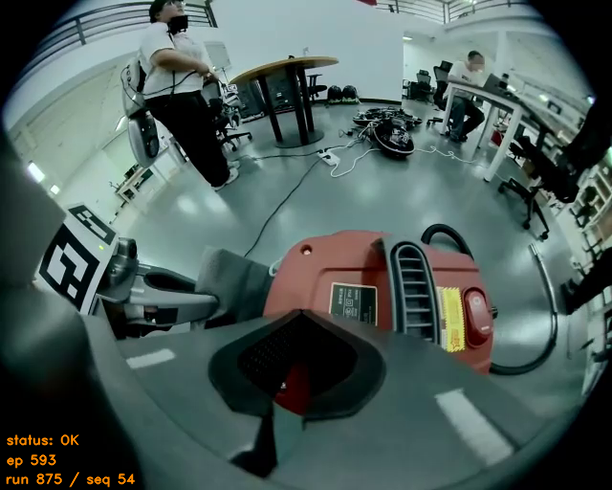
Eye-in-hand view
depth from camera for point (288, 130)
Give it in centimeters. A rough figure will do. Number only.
159
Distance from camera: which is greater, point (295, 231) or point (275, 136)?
point (275, 136)
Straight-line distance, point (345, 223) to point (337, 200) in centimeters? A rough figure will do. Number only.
16
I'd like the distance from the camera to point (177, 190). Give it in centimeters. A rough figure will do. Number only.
135
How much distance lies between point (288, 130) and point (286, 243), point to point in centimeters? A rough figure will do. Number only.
170
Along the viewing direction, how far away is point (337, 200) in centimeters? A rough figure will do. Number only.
75
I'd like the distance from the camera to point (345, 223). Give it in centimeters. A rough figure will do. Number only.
66
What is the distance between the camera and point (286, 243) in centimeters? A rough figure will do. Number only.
66
